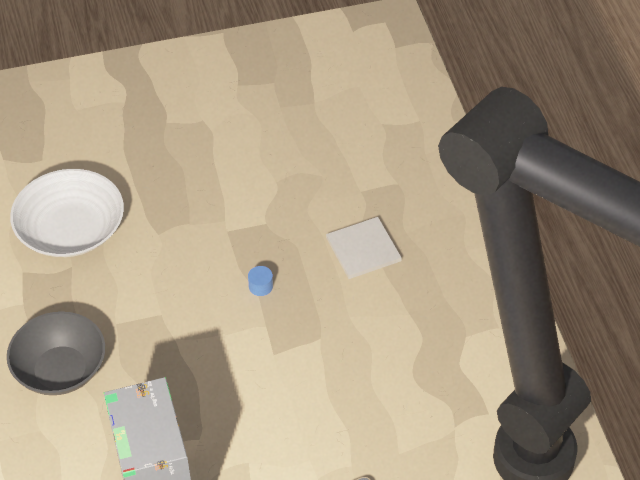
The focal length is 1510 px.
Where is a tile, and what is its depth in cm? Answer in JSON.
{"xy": [363, 247], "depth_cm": 185.7}
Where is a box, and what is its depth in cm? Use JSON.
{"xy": [147, 432], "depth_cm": 151.6}
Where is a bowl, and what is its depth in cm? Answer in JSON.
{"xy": [67, 212], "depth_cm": 190.0}
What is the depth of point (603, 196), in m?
1.340
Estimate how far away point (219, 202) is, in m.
1.913
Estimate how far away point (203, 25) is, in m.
3.077
